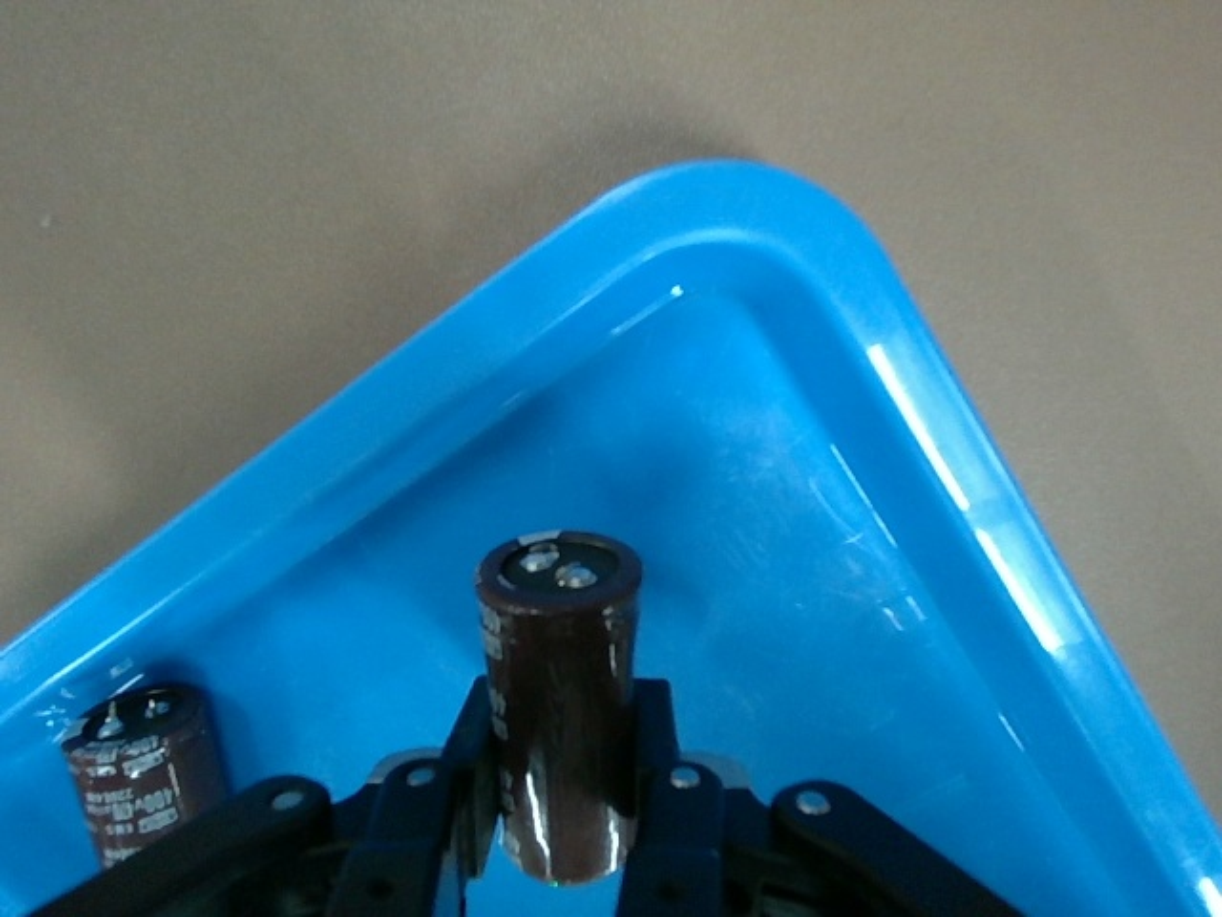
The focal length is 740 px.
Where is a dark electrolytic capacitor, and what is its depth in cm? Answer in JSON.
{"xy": [558, 591], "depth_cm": 12.8}
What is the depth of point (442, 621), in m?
0.184
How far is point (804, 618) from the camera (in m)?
0.181
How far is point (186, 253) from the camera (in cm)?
16.4
